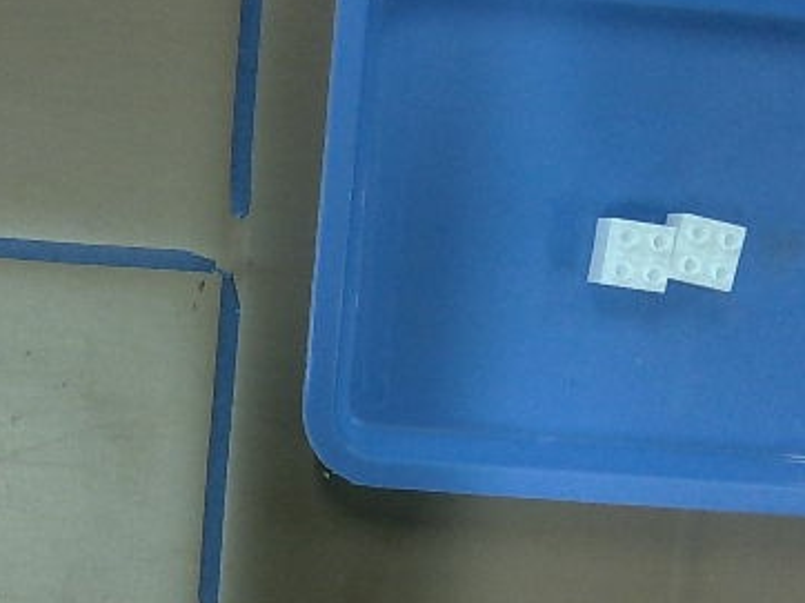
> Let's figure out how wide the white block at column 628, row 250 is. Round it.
approx. 4 cm
